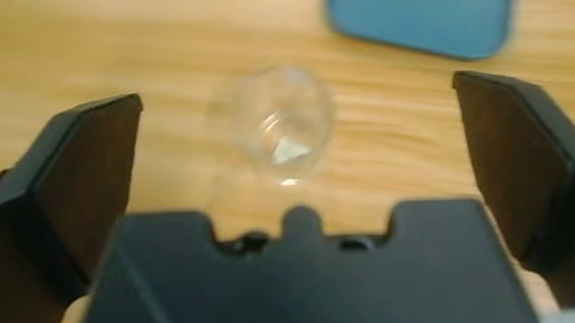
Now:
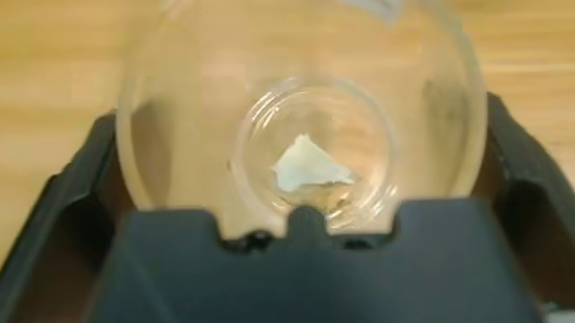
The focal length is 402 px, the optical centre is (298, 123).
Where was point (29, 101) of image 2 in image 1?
[170, 102]
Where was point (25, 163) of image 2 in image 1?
[163, 142]
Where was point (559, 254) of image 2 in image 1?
on the gripper
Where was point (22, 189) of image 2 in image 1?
[159, 159]
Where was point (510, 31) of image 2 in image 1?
hidden
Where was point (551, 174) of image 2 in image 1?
on the gripper
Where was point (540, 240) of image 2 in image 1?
on the gripper
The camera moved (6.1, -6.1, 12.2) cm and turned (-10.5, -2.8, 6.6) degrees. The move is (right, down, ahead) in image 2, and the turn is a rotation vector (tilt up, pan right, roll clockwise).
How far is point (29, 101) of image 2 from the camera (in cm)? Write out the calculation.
Match in image 1: (170, 102)
Lens distortion: small
With the camera's turn undone = (170, 102) rotated by (10.5, 2.8, -6.6) degrees = (183, 42)
Disparity in x = 183 - 29 = 154 px
Pixels from centre = 183 - 298 = -115 px
Depth = (focal length * move right - pixels from centre * move ahead) / disparity = (402 * 6.1 - (-115) * 12.2) / 154 = (2452.2 - (-1403)) / 154 = 3855.2 / 154 = 25.0 cm
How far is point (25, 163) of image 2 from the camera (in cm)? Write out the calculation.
Match in image 1: (163, 142)
Lens distortion: small
With the camera's turn undone = (163, 142) rotated by (10.5, 2.8, -6.6) degrees = (183, 83)
Disparity in x = 183 - 25 = 158 px
Pixels from centre = 183 - 298 = -115 px
Depth = (focal length * move right - pixels from centre * move ahead) / disparity = (402 * 6.1 - (-115) * 12.2) / 158 = (2452.2 - (-1403)) / 158 = 3855.2 / 158 = 24.4 cm
